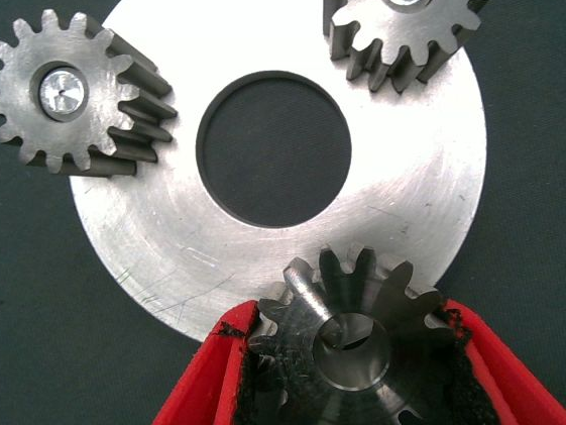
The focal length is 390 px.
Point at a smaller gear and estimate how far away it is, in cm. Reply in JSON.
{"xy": [82, 106], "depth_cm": 10.4}
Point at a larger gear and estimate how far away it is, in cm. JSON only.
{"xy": [335, 368], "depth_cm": 8.2}
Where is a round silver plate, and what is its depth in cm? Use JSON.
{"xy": [188, 260], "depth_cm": 13.2}
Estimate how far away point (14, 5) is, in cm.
13.6
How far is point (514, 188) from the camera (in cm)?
13.7
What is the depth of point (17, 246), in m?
0.140
